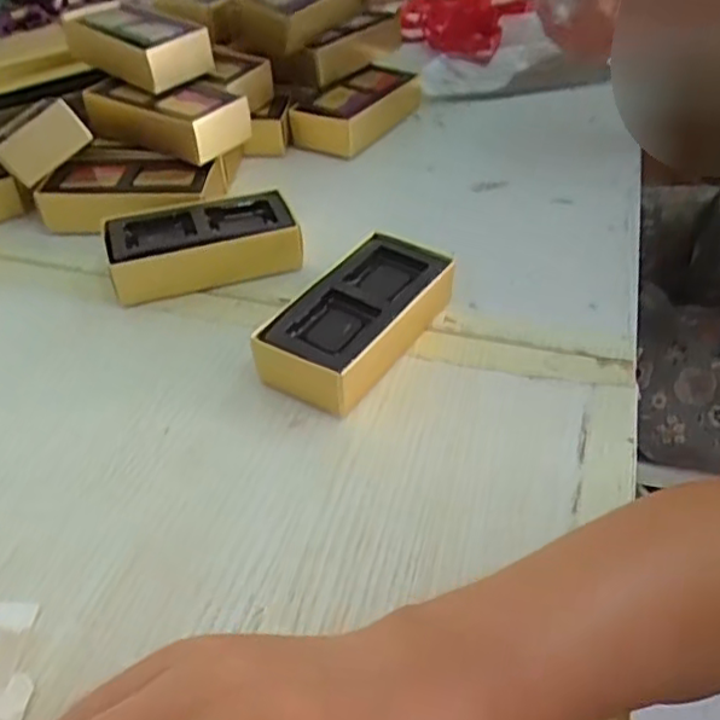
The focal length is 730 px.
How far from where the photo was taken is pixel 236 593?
301 mm

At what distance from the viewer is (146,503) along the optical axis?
0.332 metres

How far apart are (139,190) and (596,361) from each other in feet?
1.016

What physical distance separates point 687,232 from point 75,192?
66.3cm

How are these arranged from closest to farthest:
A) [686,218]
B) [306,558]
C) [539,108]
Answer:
[306,558], [539,108], [686,218]

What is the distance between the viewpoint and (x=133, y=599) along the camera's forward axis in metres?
0.300

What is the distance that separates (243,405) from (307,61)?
13.81 inches

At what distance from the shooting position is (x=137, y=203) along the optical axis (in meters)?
0.474

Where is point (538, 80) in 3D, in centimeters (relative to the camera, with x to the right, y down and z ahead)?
(15.8, -24.7, 64.5)

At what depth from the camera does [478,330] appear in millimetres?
411

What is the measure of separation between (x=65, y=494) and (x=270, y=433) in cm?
9.8

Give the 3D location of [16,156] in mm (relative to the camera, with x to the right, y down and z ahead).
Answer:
(-227, -134, 482)

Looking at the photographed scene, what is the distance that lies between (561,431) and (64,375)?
265mm

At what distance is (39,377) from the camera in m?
0.400

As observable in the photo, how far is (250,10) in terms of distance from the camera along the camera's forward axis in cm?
57.4

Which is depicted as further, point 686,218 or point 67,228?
point 686,218

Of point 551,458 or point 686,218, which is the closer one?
point 551,458

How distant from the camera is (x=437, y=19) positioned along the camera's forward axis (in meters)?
0.813

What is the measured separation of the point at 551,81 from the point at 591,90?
5.1cm

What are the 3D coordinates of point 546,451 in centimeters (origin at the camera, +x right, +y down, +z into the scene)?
(8.9, 4.4, 34.9)

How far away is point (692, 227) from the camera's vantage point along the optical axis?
2.760ft

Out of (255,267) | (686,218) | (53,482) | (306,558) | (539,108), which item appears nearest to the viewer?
(306,558)

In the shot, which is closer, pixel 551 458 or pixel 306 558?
pixel 306 558
